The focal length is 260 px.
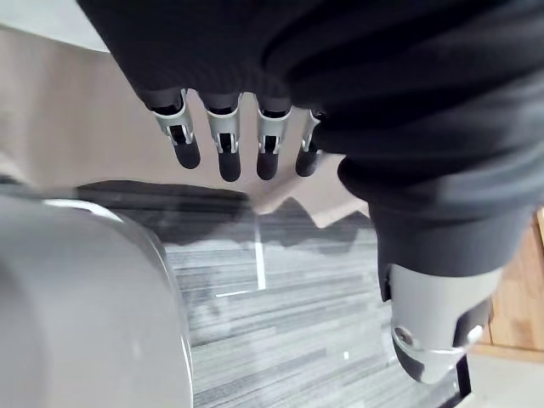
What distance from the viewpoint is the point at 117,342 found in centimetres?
17.8

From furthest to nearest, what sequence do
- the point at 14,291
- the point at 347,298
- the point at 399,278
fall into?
1. the point at 347,298
2. the point at 14,291
3. the point at 399,278

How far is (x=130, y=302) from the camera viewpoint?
7.62 inches

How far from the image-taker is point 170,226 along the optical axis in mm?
579

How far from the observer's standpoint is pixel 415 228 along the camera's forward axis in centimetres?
7.1

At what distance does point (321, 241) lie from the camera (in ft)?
2.64

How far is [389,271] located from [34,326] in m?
0.20

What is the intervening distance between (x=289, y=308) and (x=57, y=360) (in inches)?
23.63

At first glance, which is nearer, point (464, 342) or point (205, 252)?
point (464, 342)

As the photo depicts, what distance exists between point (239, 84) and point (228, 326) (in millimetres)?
623

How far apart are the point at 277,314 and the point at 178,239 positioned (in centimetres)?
32.5

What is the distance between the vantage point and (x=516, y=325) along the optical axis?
91.2cm

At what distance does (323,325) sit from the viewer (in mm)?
757

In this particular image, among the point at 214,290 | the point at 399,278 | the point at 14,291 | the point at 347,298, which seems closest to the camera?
the point at 399,278

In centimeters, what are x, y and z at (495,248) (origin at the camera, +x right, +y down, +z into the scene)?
(5.5, 0.9, 6.6)

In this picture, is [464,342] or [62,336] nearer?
[464,342]

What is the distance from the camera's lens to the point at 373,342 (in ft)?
2.75

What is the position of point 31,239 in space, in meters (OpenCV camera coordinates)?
(-0.176, 0.019, 0.181)

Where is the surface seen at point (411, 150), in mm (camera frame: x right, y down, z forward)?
(29, -13, 55)

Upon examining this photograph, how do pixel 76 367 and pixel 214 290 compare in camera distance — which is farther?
pixel 214 290

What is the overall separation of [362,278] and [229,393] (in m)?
0.52

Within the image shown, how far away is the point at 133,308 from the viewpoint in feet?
0.63

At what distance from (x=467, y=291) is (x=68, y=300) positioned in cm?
22.1
